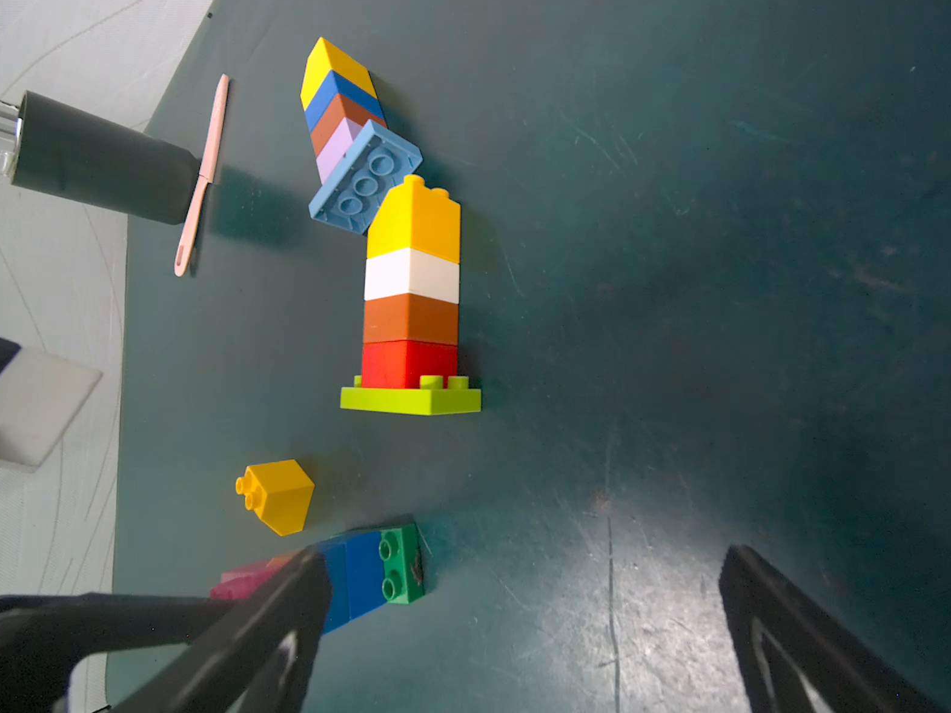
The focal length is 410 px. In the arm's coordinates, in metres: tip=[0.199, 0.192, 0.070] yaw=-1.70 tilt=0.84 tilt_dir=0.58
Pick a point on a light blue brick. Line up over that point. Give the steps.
Light blue brick: at (366, 182)
Going straight down, the gripper lands at: (622, 517)
Error right in the image ≈ -0.138 m
Error up in the image ≈ 0.155 m
Image right, in the arm's axes = (cos(yaw), sin(yaw)) = (cos(-1.70), sin(-1.70)) = (-0.129, -0.992)
Image up, in the arm's axes = (-sin(yaw), cos(yaw)) = (0.992, -0.129)
Move = error right * image right + error up * image up = -0.138 * (-0.129, -0.992) + 0.155 * (0.992, -0.129) = (0.172, 0.117) m
Target = tip + move = (0.199, 0.192) + (0.172, 0.117) = (0.371, 0.309) m
Distance to move = sqrt(0.172^2 + 0.117^2) = 0.208 m
Lined up already (within 0.02 m)? 0.208 >= 0.02, so no
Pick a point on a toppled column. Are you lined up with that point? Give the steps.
Toppled column: at (341, 106)
Going straight down, the gripper lands at: (622, 517)
Error right in the image ≈ -0.142 m
Error up in the image ≈ 0.191 m
Image right, in the arm's axes = (cos(yaw), sin(yaw)) = (cos(-1.70), sin(-1.70)) = (-0.129, -0.992)
Image up, in the arm's axes = (-sin(yaw), cos(yaw)) = (0.992, -0.129)
Move = error right * image right + error up * image up = -0.142 * (-0.129, -0.992) + 0.191 * (0.992, -0.129) = (0.208, 0.116) m
Target = tip + move = (0.199, 0.192) + (0.208, 0.116) = (0.407, 0.308) m
Distance to move = sqrt(0.208^2 + 0.116^2) = 0.238 m
Lined up (within 0.02 m)? 0.238 >= 0.02, so no
